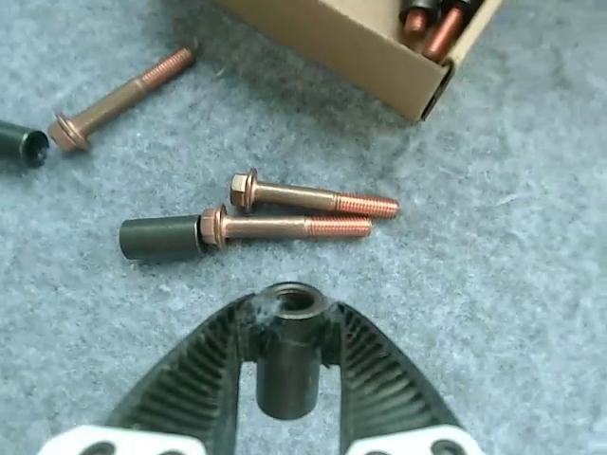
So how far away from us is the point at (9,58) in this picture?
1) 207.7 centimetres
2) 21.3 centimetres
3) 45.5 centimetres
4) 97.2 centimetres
2
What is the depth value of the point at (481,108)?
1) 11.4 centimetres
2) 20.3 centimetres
2
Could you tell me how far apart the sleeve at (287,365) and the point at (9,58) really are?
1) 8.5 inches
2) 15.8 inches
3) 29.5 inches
1
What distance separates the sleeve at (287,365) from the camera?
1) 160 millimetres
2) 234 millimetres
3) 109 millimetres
3
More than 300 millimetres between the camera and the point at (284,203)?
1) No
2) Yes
1
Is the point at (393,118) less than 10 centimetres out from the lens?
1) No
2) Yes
1
